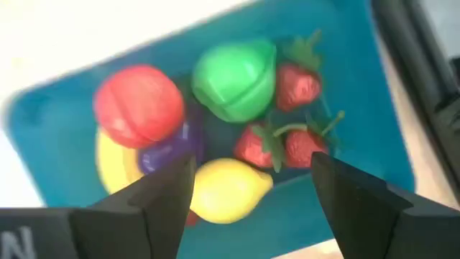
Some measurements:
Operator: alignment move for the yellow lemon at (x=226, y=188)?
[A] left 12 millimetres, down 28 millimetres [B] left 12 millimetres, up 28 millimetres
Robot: A
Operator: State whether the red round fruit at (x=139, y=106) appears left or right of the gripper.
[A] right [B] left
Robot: B
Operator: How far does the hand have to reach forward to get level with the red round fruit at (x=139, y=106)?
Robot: 9 millimetres
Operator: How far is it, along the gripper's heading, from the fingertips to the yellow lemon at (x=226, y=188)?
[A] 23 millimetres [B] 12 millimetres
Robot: A
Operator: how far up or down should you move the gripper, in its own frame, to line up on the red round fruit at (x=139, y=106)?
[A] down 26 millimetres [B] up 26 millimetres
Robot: B
